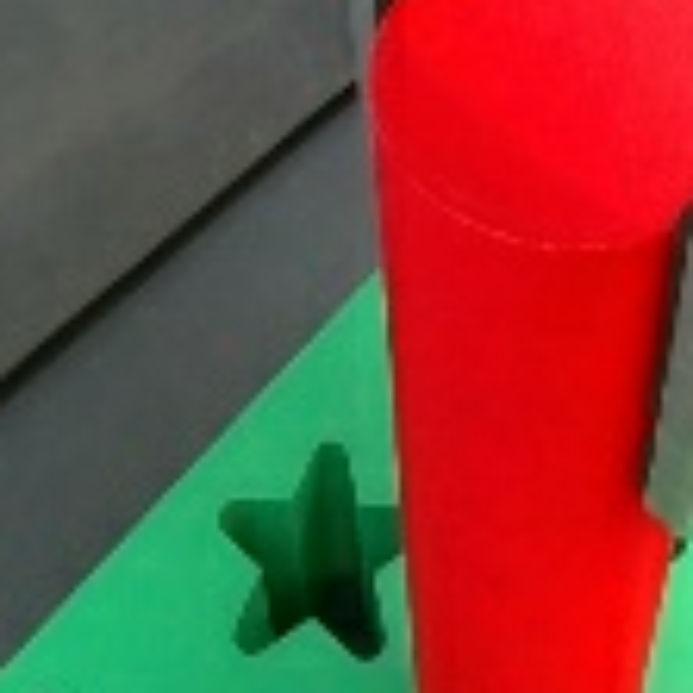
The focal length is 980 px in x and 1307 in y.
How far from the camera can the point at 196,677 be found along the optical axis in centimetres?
24.7

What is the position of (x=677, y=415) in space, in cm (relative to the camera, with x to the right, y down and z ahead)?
(4.2, 0.6, 12.0)

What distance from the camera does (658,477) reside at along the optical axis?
12.8 centimetres

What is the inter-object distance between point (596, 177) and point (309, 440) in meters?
0.179

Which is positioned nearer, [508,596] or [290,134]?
[508,596]

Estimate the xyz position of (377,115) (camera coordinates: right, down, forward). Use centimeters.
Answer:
(0.4, -2.1, 12.4)

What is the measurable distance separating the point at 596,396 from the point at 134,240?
30.0cm

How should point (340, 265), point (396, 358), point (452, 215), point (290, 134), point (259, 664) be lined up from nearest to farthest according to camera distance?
1. point (452, 215)
2. point (396, 358)
3. point (259, 664)
4. point (340, 265)
5. point (290, 134)

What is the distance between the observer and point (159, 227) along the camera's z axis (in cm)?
40.5

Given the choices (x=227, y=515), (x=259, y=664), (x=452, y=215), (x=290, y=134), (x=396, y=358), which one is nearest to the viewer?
(x=452, y=215)

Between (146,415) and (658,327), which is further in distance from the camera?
(146,415)

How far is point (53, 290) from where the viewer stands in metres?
0.380

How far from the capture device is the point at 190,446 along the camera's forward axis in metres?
0.354

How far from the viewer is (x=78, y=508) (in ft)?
1.124

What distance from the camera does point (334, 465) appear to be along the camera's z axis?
28.8cm

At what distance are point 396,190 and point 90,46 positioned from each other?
30.0 cm

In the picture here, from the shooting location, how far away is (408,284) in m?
0.128

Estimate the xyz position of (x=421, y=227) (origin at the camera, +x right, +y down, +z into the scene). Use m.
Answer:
(0.009, -0.010, 0.120)

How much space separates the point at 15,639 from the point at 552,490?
23.3 cm

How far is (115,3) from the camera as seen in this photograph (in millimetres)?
403

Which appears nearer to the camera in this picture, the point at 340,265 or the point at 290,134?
the point at 340,265

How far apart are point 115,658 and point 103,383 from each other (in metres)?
0.135

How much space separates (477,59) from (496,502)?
4.5 cm
